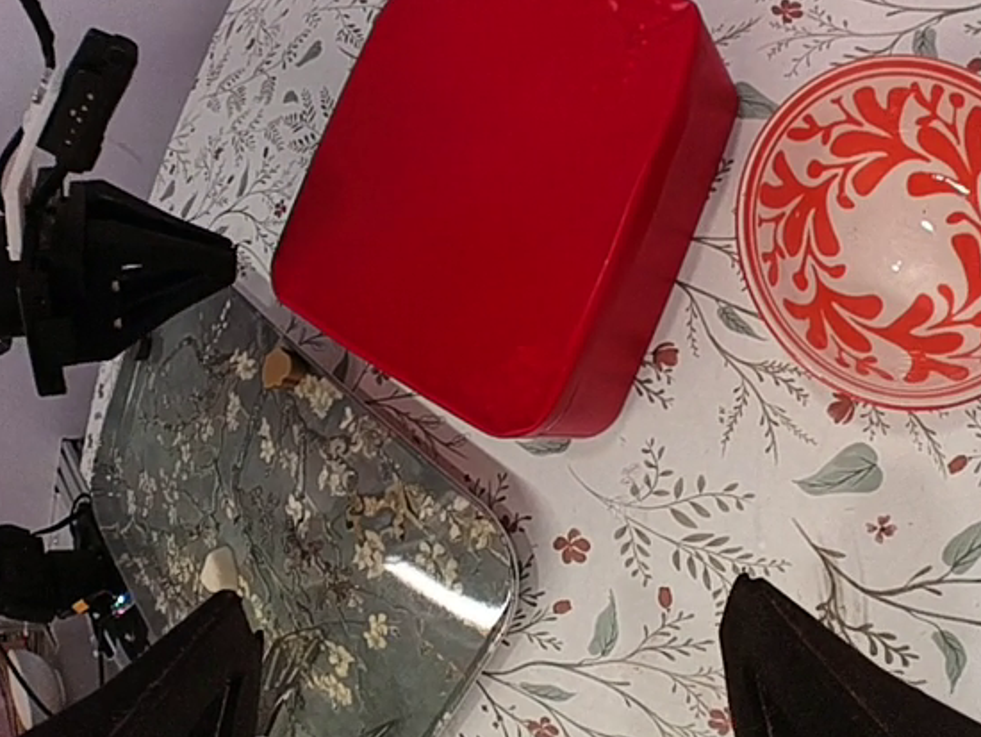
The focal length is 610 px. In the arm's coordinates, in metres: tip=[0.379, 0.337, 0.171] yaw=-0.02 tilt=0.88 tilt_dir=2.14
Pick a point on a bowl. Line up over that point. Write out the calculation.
Bowl: at (899, 231)
Where the gripper would land: (717, 523)
Offset right in the image ≈ 0.088 m
Offset up in the image ≈ 0.101 m
Image right, in the arm's axes = (cos(yaw), sin(yaw)) = (cos(-0.02), sin(-0.02)) = (1.000, -0.020)
Image up, in the arm's axes = (-sin(yaw), cos(yaw)) = (0.020, 1.000)
Move = offset right · image right + offset up · image up = 0.088 · (1.000, -0.020) + 0.101 · (0.020, 1.000) = (0.090, 0.099) m
Goal = tip + move = (0.379, 0.337) + (0.090, 0.099) = (0.469, 0.436) m
Length of the move = √(0.090² + 0.099²) = 0.134 m
Already lined up (within 0.02 m)? 0.134 ≥ 0.02, so no
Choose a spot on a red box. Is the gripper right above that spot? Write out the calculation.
Red box: at (507, 193)
Where the gripper would land: (717, 523)
Offset right in the image ≈ -0.052 m
Offset up in the image ≈ 0.129 m
Image right, in the arm's axes = (cos(yaw), sin(yaw)) = (cos(-0.02), sin(-0.02)) = (1.000, -0.020)
Image up, in the arm's axes = (-sin(yaw), cos(yaw)) = (0.020, 1.000)
Move = offset right · image right + offset up · image up = -0.052 · (1.000, -0.020) + 0.129 · (0.020, 1.000) = (-0.049, 0.130) m
Goal = tip + move = (0.379, 0.337) + (-0.049, 0.130) = (0.330, 0.467) m
Length of the move = √((-0.049)² + 0.130²) = 0.139 m
Lined up (within 0.02 m)? 0.139 ≥ 0.02, so no
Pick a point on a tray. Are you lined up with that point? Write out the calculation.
Tray: at (339, 552)
Where the gripper would land: (717, 523)
Offset right in the image ≈ -0.209 m
Offset up in the image ≈ -0.020 m
Image right, in the arm's axes = (cos(yaw), sin(yaw)) = (cos(-0.02), sin(-0.02)) = (1.000, -0.020)
Image up, in the arm's axes = (-sin(yaw), cos(yaw)) = (0.020, 1.000)
Move = offset right · image right + offset up · image up = -0.209 · (1.000, -0.020) + (-0.020) · (0.020, 1.000) = (-0.209, -0.016) m
Goal = tip + move = (0.379, 0.337) + (-0.209, -0.016) = (0.170, 0.321) m
Length of the move = √((-0.209)² + (-0.016)²) = 0.210 m
Lined up (within 0.02 m)? 0.210 ≥ 0.02, so no
